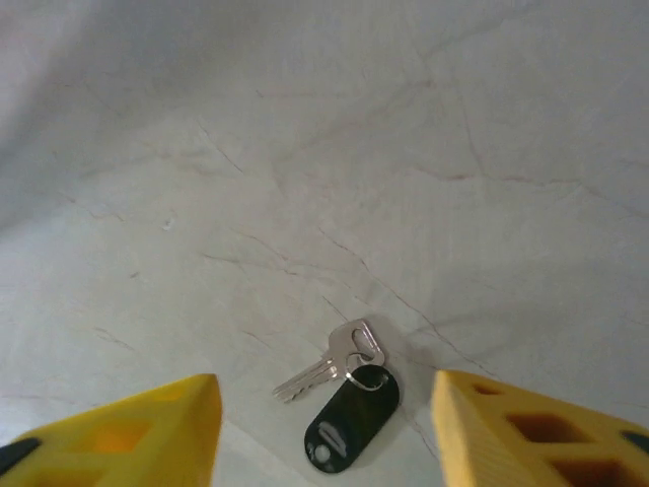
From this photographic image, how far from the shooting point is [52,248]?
26.1 cm

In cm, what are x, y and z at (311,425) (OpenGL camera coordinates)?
(-0.3, -7.4, -16.2)

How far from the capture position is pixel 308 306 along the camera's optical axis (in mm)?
184

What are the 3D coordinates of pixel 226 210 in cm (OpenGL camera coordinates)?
(-5.1, 1.9, -21.8)

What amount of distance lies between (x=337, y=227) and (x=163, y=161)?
128 mm

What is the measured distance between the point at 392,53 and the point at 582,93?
0.303ft

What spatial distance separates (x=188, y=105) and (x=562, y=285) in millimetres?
231

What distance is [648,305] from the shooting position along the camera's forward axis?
0.139 metres

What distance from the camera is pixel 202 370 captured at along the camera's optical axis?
194 mm

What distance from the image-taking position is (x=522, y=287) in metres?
0.155

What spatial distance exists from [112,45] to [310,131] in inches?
8.13

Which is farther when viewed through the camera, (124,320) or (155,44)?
(155,44)

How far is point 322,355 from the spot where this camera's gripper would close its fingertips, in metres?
0.083

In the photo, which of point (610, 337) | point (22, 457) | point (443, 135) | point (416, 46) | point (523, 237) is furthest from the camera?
point (416, 46)

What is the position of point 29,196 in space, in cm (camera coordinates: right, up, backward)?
(-21.1, 3.5, -28.7)

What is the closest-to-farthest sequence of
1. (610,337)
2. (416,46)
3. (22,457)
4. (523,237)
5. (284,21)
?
(22,457) → (610,337) → (523,237) → (416,46) → (284,21)

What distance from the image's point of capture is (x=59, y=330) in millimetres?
237

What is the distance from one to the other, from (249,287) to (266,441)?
0.070 meters

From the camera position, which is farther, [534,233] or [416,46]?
[416,46]

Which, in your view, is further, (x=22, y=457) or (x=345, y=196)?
(x=345, y=196)

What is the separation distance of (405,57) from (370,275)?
0.117 meters

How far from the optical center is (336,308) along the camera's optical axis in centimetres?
17.9

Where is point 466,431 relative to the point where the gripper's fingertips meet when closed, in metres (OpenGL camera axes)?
(0.026, 0.000, 0.019)

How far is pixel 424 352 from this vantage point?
0.160 m

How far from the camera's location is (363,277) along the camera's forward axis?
0.179 m

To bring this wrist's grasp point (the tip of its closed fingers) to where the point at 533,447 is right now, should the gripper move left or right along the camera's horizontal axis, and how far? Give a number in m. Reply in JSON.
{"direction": "right", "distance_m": 0.031}

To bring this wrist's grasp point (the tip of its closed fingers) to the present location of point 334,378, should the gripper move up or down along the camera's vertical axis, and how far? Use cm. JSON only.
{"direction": "down", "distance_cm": 2.2}
